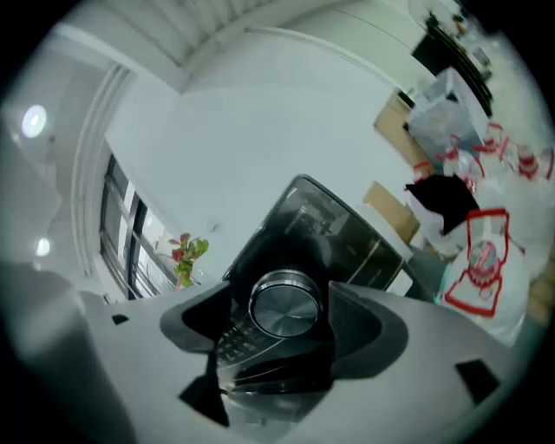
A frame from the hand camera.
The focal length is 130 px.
Determine whether the point at 170,225 or the point at 162,276 is closer to the camera.
Answer:
The point at 170,225 is closest.
I need to know which of the point at 250,112 and the point at 201,235 is farther from the camera.
Answer:
The point at 201,235.
Report the point-to-point distance between the point at 162,276 and the point at 170,225.
Answer:
I get 49.6 inches.
what's the real distance the point at 162,171 to the point at 250,112
Answer:
Somewhere around 38.0 inches.
I'd like the distance from the camera to the point at 162,171.
Answer:
About 38.2 inches from the camera.
How far does the camera sit from the point at 269,183?
Answer:
34.8 inches or so.
How far away from the viewer does the point at 238,179 sit?
Answer:
Looks like 35.6 inches.
Please compute the straight-line distance between the point at 238,179 and the point at 201,235.
Answer:
approx 22.1 inches
